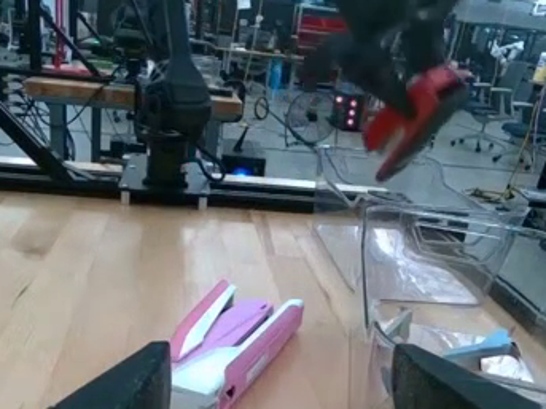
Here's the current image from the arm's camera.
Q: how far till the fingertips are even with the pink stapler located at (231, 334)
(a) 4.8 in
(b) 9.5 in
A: b
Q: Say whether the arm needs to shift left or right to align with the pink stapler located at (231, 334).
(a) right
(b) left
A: b
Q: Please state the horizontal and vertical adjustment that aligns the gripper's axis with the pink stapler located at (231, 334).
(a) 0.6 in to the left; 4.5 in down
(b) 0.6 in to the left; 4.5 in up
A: a
